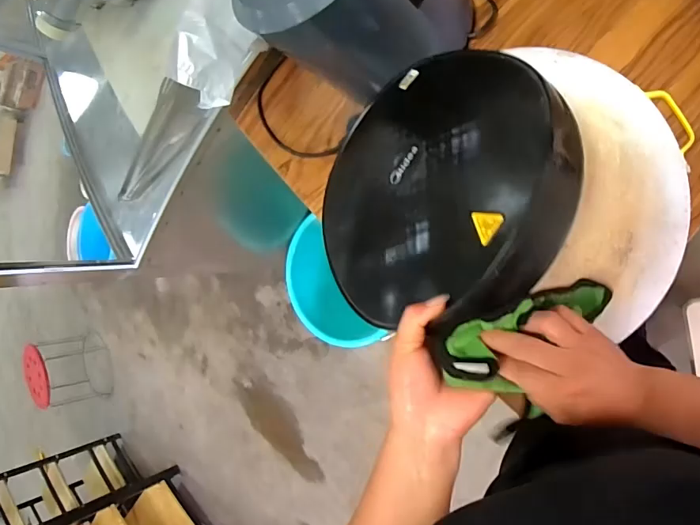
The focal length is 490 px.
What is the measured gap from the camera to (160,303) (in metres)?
1.988

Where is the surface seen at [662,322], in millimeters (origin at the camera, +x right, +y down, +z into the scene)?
(803, 166, 1069)

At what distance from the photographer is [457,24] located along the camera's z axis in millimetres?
615

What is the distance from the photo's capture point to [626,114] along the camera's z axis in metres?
0.495

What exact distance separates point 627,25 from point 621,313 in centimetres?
39.3

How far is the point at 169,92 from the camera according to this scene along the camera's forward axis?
0.864 metres

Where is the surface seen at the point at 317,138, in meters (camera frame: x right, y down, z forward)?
(-0.060, -0.195, 0.770)

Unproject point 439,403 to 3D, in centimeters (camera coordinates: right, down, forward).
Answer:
(6.4, 10.7, 35.3)

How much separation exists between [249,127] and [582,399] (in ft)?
2.313

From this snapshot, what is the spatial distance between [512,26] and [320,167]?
0.357m

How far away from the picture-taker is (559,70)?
530 mm

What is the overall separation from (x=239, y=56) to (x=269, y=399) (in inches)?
55.79

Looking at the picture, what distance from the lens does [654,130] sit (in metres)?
0.477

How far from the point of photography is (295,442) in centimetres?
172.4

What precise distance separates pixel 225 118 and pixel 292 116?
0.143 meters

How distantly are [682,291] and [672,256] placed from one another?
2.696 feet

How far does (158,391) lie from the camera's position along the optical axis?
197.0cm

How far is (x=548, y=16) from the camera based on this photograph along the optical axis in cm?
57.7
